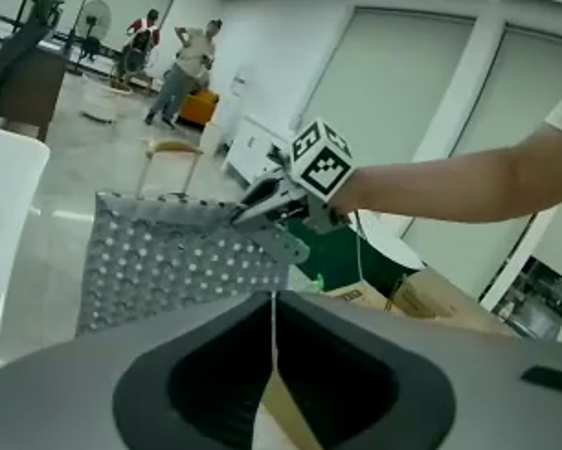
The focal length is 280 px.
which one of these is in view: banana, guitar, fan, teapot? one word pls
Fan

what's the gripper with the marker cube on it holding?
It's holding the edge of a grey sheet covered in rows of round dots.

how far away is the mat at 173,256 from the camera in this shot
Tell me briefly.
Depth: 0.37m.

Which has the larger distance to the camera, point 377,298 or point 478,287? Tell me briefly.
It would be point 478,287.

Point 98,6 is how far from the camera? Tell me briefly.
Looks like 3.35m.

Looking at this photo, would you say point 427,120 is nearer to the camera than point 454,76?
no

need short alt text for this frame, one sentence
Wrist-camera view of a room where a bare arm works a gripper with a marker cube, with two people standing in the background.

